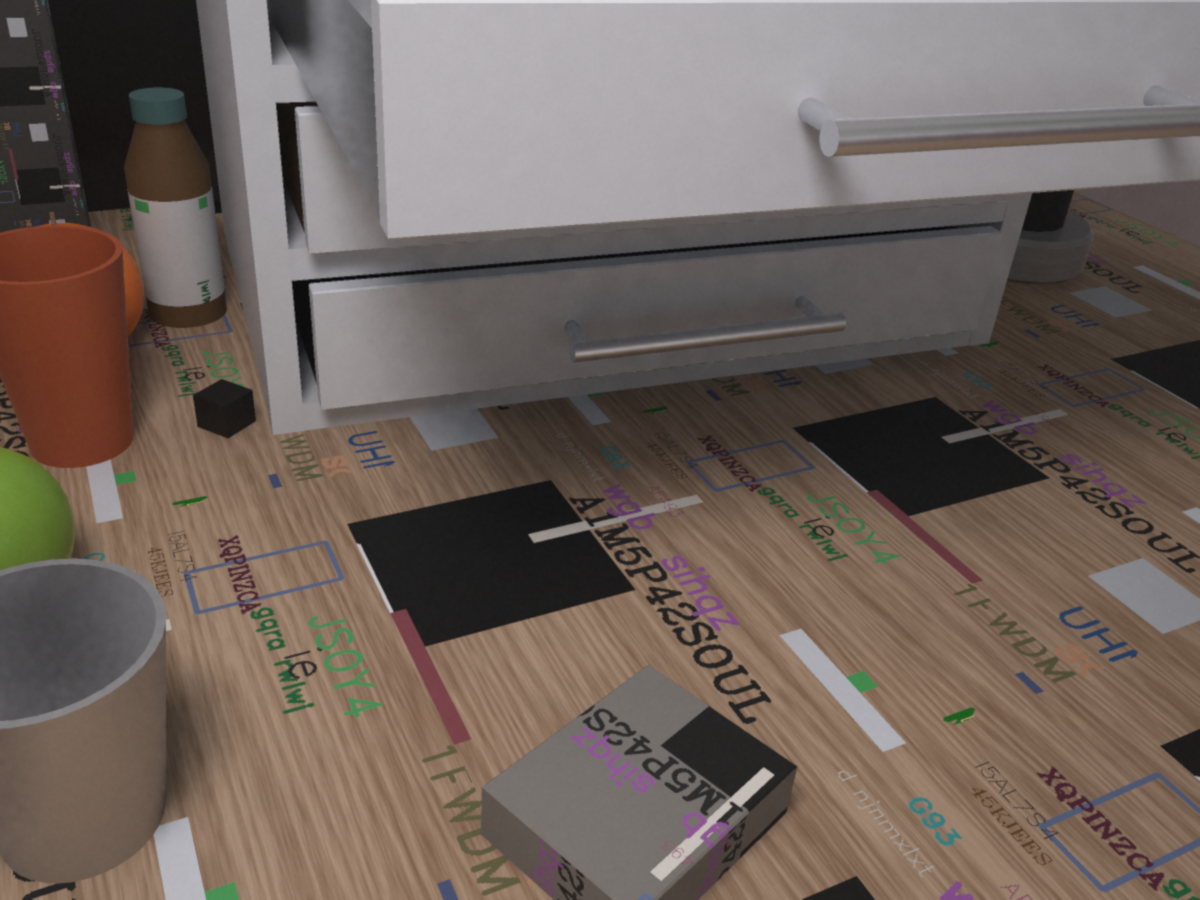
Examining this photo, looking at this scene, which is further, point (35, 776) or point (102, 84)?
point (102, 84)

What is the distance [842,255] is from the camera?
0.66m

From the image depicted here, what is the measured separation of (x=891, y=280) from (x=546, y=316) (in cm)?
22.5

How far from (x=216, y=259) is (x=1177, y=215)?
2.97 m

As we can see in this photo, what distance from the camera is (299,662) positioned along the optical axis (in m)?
0.45

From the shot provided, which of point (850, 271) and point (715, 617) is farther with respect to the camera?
point (850, 271)

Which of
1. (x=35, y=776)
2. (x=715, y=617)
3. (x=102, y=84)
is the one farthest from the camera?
(x=102, y=84)

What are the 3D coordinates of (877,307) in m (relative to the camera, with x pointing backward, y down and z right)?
(-0.689, -0.089, 0.174)

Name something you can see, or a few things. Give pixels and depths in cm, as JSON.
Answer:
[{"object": "box", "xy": [637, 798], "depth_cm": 37.4}, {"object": "block", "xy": [224, 408], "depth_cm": 58.0}]

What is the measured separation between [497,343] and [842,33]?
0.30 m

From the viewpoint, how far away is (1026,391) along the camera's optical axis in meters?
0.70

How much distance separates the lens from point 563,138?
33.6 cm

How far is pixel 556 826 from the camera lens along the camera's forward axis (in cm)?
36.2

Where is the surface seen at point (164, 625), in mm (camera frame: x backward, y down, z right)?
(-347, 55, -137)

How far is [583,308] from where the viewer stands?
24.11 inches

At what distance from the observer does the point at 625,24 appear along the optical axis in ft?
1.06

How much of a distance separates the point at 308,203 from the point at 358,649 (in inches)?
8.46

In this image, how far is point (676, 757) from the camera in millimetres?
391
